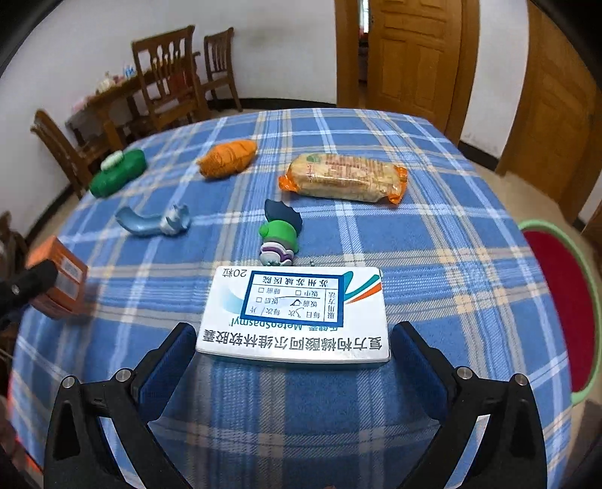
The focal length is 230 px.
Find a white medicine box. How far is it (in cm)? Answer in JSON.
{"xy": [294, 314], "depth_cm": 10.3}
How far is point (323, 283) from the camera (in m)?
0.112
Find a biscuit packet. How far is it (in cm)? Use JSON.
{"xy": [344, 177], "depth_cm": 16.2}
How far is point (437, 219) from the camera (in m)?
0.158
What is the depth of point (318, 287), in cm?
11.1
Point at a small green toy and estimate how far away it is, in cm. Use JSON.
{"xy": [280, 235], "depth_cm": 13.4}
